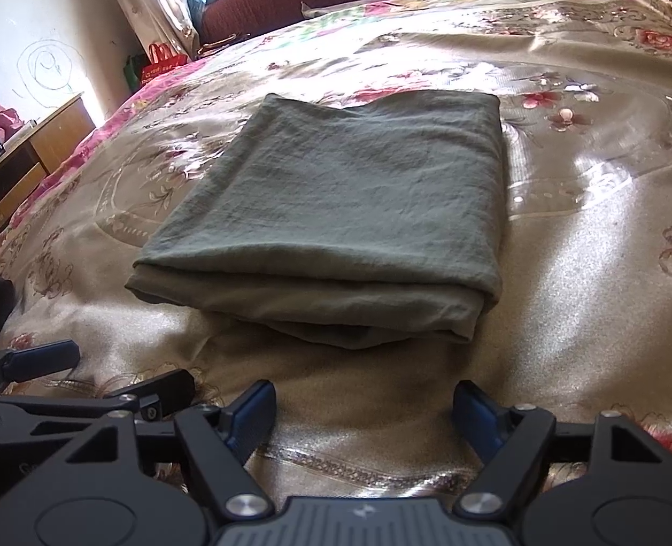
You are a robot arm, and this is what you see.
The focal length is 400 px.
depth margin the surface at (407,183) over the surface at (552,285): 53 mm.
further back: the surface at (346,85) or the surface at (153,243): The surface at (346,85).
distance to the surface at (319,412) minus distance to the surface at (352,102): -257 mm.
